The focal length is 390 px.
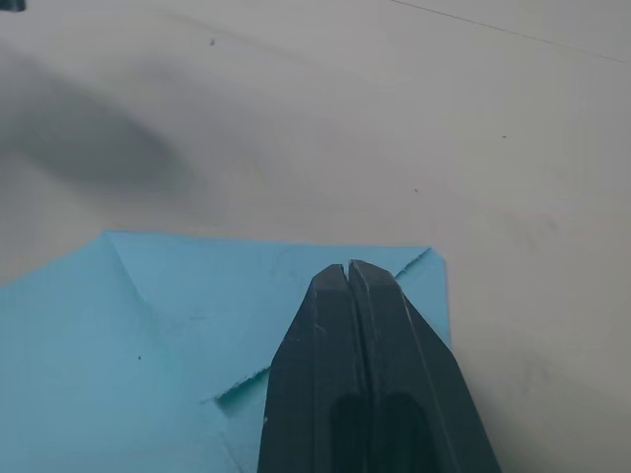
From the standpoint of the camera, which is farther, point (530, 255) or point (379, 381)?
point (530, 255)

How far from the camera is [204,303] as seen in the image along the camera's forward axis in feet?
0.353

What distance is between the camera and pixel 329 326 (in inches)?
2.65

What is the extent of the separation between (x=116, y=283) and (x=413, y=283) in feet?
0.290

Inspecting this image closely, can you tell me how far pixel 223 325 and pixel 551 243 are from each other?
10.0 centimetres

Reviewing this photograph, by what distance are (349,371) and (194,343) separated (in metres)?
0.053

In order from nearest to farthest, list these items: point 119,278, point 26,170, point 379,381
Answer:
point 379,381, point 119,278, point 26,170

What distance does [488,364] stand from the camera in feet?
0.315

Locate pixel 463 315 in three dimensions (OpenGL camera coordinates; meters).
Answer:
(0.040, -0.022, -0.104)

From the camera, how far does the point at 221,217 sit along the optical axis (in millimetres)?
135

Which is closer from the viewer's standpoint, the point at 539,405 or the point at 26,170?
the point at 539,405

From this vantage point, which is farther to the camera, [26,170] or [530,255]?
[26,170]

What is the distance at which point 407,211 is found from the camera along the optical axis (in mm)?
128

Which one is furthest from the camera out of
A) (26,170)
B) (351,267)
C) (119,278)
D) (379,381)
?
(26,170)

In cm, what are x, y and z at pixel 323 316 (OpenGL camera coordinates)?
(0.2, -1.5, -6.9)

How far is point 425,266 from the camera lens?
4.49 inches

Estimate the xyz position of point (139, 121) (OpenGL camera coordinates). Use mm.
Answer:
(-83, 54, -182)

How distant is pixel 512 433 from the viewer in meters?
0.087

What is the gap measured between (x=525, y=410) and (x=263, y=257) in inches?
3.15

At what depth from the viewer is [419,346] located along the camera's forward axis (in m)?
0.064

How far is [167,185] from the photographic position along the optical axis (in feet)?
0.492

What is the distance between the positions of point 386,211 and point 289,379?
79 millimetres
